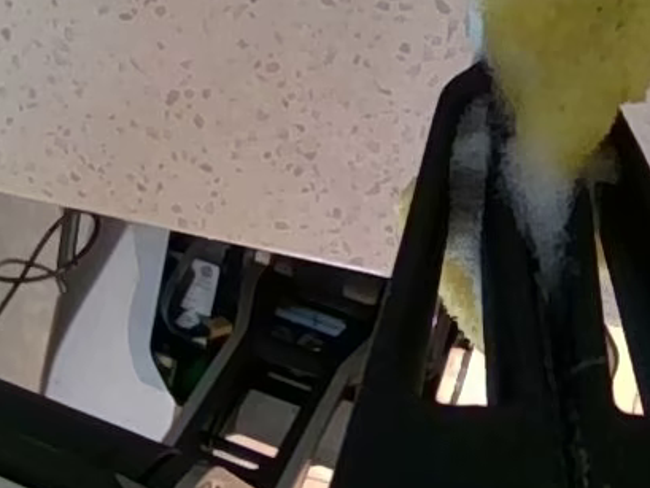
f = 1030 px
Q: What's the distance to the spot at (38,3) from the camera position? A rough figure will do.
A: 32 centimeters
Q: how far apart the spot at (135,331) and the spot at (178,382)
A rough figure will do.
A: 7 centimeters
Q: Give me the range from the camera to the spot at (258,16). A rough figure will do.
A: 30 centimeters
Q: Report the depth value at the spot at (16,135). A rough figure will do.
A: 34 centimeters
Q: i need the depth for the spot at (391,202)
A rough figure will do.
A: 30 centimeters
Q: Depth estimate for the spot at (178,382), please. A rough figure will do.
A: 114 centimeters
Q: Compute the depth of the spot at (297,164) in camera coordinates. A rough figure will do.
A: 31 centimeters
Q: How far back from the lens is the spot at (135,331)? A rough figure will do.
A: 116 centimeters
